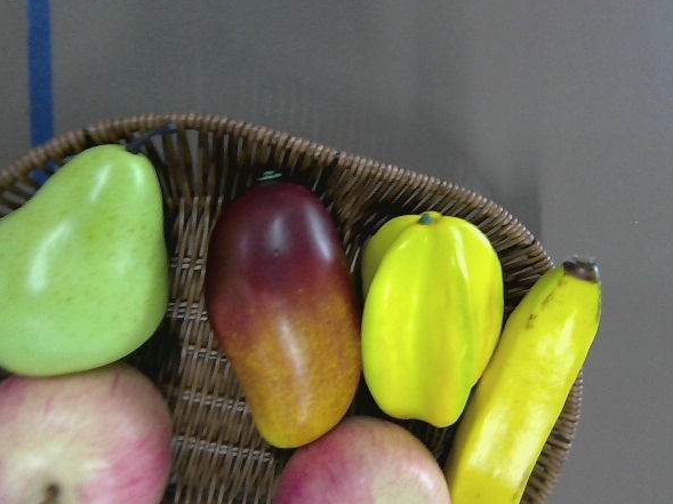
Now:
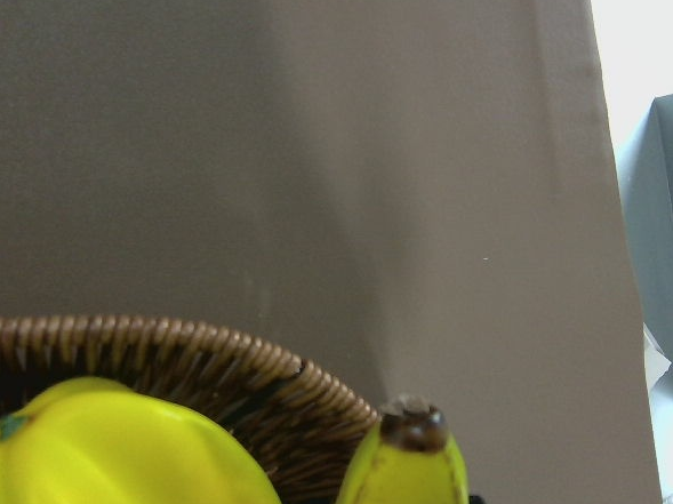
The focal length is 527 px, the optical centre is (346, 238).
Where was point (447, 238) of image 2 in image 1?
hidden
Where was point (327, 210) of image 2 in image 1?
hidden
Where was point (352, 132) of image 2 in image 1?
hidden
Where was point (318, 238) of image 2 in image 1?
hidden
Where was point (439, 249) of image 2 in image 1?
hidden
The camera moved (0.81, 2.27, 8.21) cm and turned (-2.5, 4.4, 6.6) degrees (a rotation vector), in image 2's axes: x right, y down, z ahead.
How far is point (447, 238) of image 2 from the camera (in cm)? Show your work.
Same point in image 1: hidden, so can't triangulate
Estimated depth ≈ 21.8 cm
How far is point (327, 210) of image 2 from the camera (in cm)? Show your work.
Same point in image 1: hidden, so can't triangulate
Estimated depth ≈ 19.9 cm
